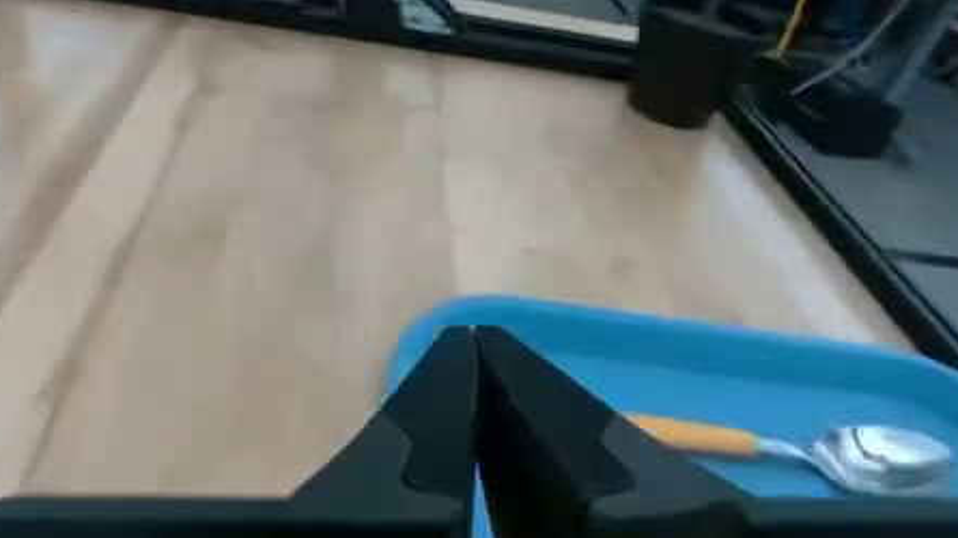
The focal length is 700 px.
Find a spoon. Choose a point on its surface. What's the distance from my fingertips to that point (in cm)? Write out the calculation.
Where the fingertips would meet: pixel (468, 356), depth ≈ 10.9 cm
Spoon: pixel (879, 459), depth ≈ 33.0 cm
Forward = object depth − fingertip depth = 33.0 − 10.9 = 22.1 cm
Right of the fingertips ≈ 21.8 cm
Down from the fingertips ≈ 8.8 cm
Distance = √(forward² + right² + down²) = √(22.1² + 21.8² + 8.8²) = 32.3 cm
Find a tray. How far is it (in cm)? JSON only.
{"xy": [773, 384], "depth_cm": 38.3}
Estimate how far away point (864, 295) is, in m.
0.473
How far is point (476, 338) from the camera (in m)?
0.101
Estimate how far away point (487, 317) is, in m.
0.364
